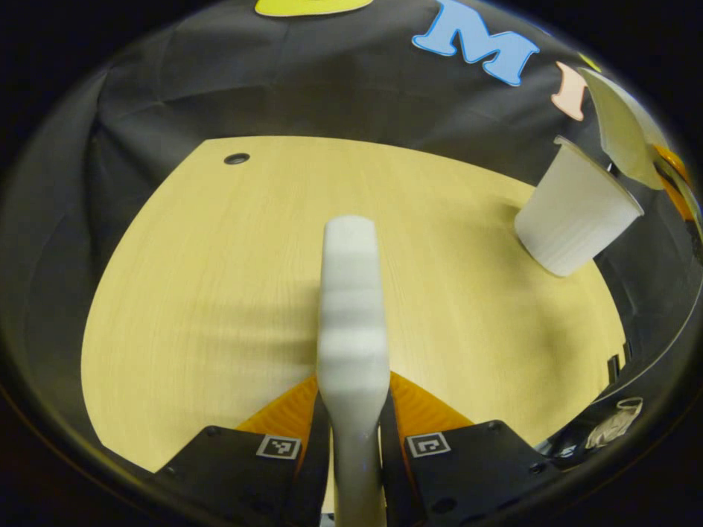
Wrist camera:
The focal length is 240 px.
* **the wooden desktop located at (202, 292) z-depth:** 0.21 meters
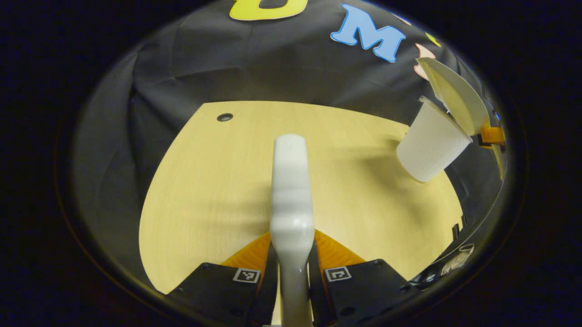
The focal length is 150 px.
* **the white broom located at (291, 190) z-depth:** 0.12 meters
